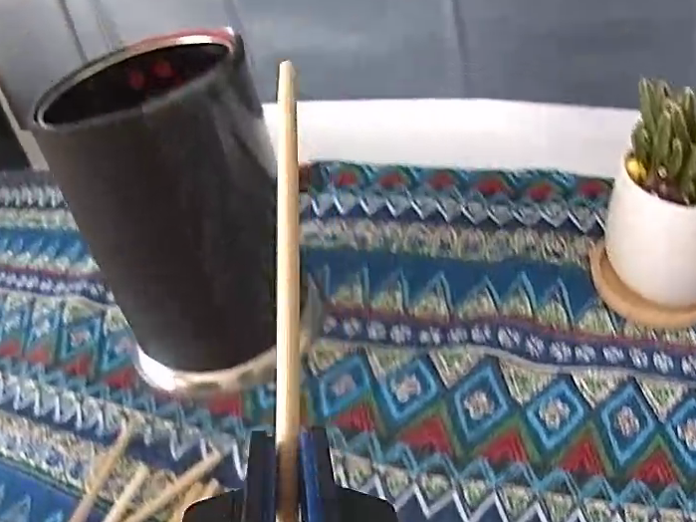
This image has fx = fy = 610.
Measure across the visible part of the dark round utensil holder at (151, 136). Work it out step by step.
Actual size ~ 19.1 cm
Opposite edges: (126, 48), (222, 387)
Apparent size = sqrt((222 - 126)**2 + (387 - 48)**2) = 352 px
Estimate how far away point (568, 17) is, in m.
0.40
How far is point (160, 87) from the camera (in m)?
0.32
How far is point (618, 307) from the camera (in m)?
0.30
